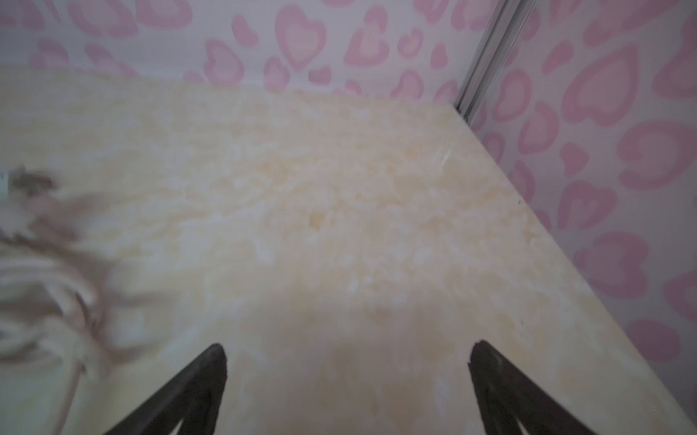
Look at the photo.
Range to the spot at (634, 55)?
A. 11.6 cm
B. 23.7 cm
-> B
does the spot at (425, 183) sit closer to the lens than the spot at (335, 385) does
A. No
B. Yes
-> A
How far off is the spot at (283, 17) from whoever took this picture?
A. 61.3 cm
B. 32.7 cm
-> B
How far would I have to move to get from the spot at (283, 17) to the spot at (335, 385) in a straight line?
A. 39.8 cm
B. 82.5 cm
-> A
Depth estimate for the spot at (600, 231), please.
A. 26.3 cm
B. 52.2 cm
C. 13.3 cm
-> A
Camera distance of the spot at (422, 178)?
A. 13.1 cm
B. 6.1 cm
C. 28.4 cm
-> C
